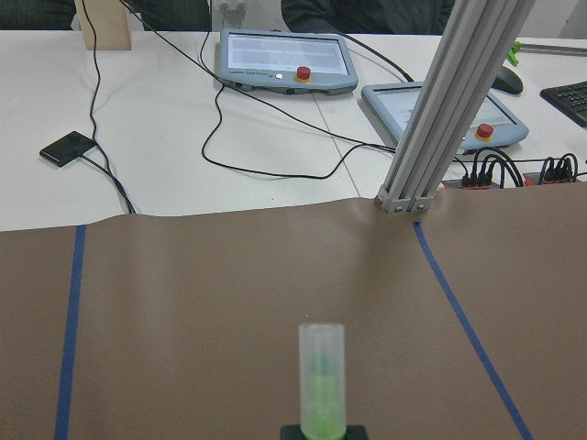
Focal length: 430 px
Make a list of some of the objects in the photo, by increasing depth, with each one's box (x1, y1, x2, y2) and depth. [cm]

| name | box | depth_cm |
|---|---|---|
| aluminum profile post | [377, 0, 535, 213] | 38.6 |
| small black box | [39, 131, 95, 168] | 70.7 |
| wooden block | [75, 0, 131, 50] | 88.4 |
| black keyboard | [540, 82, 587, 126] | 101.8 |
| black computer mouse | [492, 66, 524, 95] | 102.6 |

